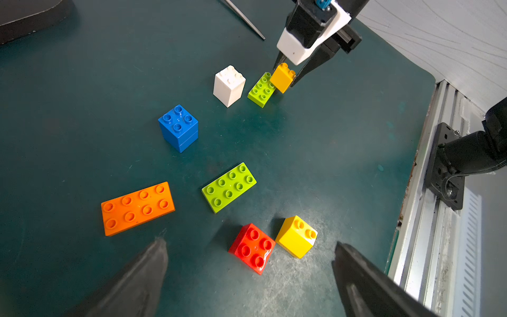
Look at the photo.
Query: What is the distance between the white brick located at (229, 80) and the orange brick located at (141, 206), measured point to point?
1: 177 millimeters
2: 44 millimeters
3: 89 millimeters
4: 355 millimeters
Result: 1
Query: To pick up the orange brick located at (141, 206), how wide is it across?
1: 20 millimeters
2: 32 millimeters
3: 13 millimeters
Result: 2
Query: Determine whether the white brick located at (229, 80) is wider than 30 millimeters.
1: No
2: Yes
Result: 2
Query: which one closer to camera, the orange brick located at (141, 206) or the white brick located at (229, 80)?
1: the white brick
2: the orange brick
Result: 2
